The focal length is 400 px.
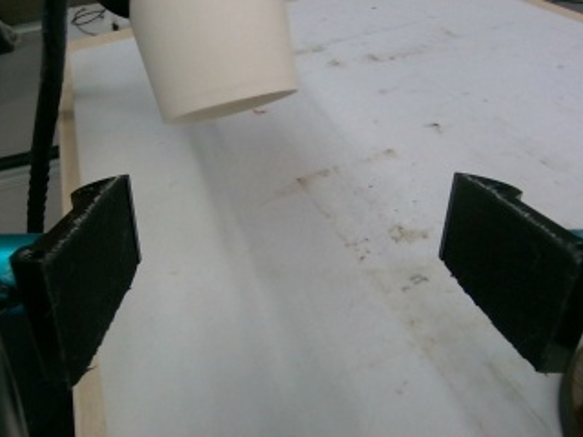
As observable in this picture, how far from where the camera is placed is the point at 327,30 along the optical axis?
0.44m

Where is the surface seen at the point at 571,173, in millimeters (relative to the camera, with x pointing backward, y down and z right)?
(-268, -29, 178)

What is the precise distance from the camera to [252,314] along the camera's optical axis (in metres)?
0.20

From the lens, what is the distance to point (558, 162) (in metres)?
0.28

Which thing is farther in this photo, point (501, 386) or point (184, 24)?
point (501, 386)

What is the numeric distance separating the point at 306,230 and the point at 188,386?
4.25 inches

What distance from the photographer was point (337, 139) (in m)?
0.30

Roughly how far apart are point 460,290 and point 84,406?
18.5 cm

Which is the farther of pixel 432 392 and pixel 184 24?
pixel 432 392

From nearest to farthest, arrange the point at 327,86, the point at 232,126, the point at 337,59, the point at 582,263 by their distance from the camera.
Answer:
1. the point at 582,263
2. the point at 232,126
3. the point at 327,86
4. the point at 337,59

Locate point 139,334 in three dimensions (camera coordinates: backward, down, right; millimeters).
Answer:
(-189, 57, -75)

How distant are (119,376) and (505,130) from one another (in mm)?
300

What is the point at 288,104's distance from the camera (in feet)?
1.09

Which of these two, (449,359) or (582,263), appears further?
(449,359)

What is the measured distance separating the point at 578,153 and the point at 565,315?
258 mm

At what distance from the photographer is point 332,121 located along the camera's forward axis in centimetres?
31.5

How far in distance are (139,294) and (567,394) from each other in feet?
0.65

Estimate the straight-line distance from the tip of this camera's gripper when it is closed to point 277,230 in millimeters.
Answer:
124

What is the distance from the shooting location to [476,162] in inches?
10.87

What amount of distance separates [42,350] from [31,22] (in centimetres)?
306.1

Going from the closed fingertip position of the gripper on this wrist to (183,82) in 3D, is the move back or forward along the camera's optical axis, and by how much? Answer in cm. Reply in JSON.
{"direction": "forward", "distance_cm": 1.9}

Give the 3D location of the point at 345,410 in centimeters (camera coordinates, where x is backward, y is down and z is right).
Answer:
(-16.6, 8.0, 2.2)

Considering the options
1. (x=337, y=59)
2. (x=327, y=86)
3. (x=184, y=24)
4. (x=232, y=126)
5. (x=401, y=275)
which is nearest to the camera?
(x=184, y=24)

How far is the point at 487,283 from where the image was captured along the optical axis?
0.309 feet

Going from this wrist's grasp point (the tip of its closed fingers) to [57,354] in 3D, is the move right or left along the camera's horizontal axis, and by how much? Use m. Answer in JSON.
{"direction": "left", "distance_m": 0.041}

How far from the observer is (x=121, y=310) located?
0.20 meters

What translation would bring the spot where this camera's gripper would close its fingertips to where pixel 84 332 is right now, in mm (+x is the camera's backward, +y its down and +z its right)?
(38, 16, -40)
